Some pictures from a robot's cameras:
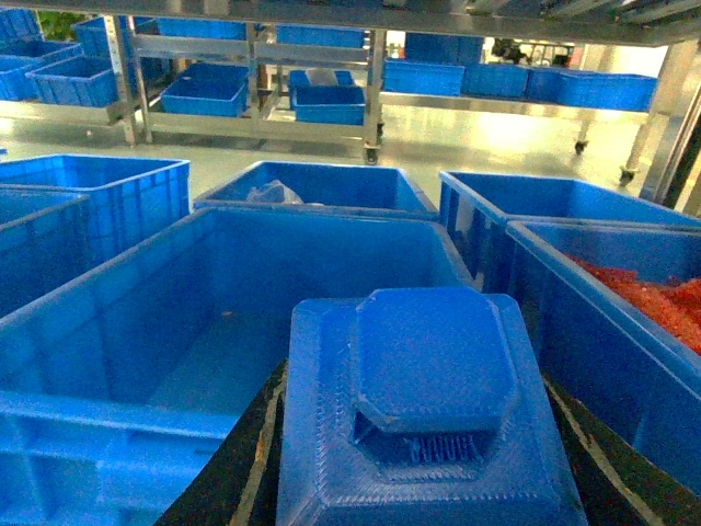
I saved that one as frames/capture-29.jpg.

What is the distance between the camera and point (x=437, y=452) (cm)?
6 centimeters
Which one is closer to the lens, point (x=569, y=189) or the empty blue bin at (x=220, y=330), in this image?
The empty blue bin at (x=220, y=330)
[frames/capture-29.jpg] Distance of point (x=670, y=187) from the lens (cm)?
88 centimeters
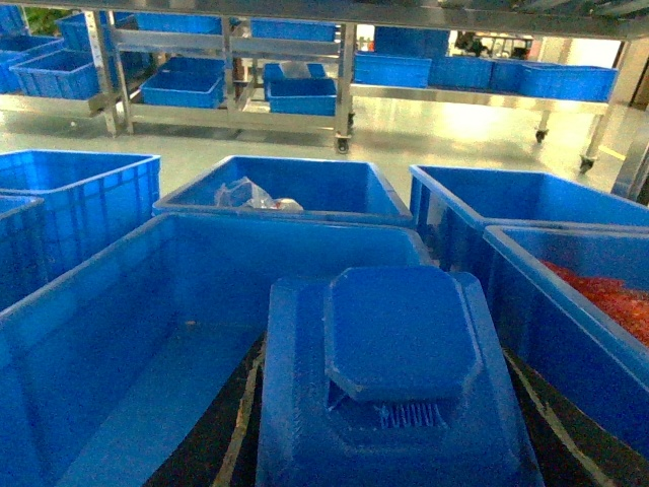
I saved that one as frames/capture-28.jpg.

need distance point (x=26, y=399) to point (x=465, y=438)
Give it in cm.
34 centimeters
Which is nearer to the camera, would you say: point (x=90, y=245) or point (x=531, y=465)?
Point (x=531, y=465)
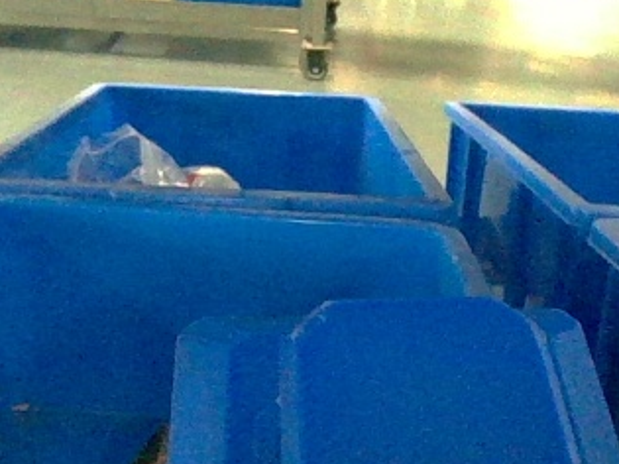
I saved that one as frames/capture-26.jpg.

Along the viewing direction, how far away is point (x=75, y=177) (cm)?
76 centimeters
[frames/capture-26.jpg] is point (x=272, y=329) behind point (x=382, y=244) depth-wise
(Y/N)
N
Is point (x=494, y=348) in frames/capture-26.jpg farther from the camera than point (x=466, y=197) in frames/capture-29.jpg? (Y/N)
N
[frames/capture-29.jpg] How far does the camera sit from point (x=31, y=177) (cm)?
94 centimeters
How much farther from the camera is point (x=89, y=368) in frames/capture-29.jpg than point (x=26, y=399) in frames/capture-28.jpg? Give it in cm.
6 centimeters
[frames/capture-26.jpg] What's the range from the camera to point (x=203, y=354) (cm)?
8 centimeters
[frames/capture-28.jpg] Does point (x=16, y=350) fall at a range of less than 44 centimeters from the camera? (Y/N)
Y
